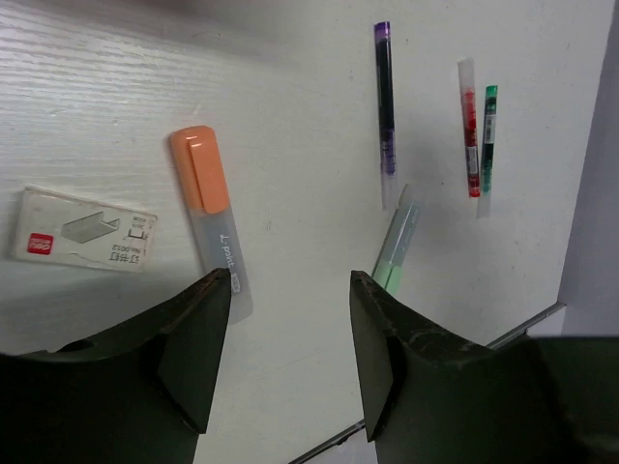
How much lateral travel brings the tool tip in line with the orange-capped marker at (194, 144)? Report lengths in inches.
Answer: left by 2.0 inches
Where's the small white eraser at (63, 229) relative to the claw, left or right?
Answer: left
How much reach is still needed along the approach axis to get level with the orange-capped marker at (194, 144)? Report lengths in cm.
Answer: 7.7 centimetres
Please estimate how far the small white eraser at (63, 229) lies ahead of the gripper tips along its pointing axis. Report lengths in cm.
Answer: 2.3 centimetres
